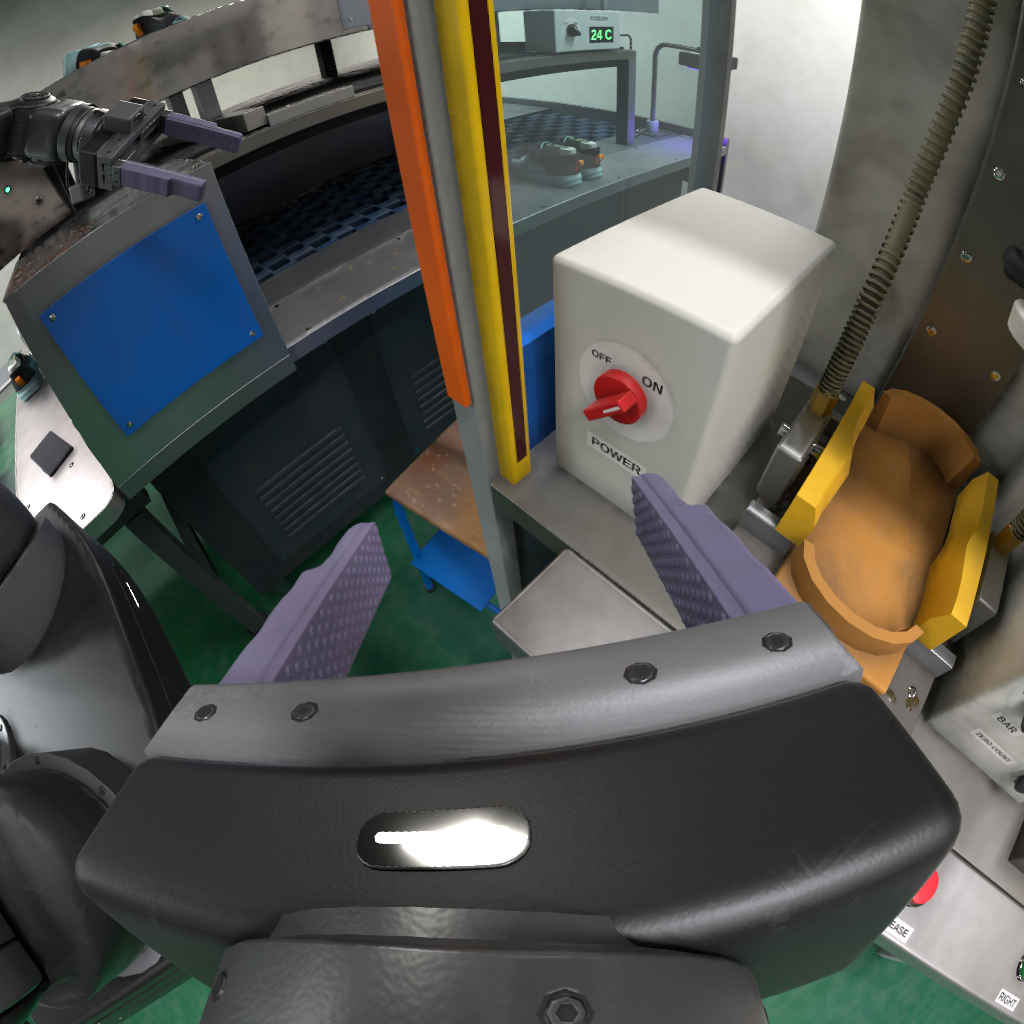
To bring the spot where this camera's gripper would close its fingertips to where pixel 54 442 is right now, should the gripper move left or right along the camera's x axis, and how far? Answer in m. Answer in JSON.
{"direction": "left", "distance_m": 0.901}

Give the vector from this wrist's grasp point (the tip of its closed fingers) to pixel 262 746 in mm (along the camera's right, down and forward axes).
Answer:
(-34, 28, -123)

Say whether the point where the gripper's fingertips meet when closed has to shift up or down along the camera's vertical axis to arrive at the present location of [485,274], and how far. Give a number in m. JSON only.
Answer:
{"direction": "up", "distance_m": 0.180}

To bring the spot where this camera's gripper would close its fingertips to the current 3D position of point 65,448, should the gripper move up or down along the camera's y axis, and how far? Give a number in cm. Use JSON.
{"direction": "up", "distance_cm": 12.6}

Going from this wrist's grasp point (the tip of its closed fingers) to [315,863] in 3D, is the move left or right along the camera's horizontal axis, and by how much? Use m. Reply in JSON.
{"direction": "left", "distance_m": 0.019}

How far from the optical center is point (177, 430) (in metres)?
0.67

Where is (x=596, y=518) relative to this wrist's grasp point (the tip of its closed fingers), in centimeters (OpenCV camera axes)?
(9.1, 0.1, 34.1)

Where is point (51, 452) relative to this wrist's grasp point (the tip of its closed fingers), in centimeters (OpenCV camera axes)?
(-88.9, -12.1, 50.6)

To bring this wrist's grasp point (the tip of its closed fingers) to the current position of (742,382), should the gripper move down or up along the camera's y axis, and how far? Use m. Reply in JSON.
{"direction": "up", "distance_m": 0.106}

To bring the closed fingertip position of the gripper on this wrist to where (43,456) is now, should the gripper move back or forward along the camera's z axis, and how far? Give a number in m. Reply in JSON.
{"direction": "forward", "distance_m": 0.504}

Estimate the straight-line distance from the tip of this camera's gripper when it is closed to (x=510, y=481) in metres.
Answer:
0.37

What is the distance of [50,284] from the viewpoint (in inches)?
15.55

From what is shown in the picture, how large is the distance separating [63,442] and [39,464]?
0.07 meters

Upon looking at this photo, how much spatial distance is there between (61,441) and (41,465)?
63 mm

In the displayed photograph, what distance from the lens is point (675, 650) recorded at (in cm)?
6.9

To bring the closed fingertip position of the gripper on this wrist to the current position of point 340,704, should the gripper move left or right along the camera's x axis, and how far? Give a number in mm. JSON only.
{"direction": "left", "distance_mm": 24}

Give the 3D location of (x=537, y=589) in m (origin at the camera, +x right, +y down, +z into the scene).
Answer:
(0.025, 0.075, 0.487)

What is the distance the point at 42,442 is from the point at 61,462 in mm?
139

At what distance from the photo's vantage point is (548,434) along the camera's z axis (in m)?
0.60

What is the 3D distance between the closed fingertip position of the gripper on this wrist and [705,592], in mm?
93
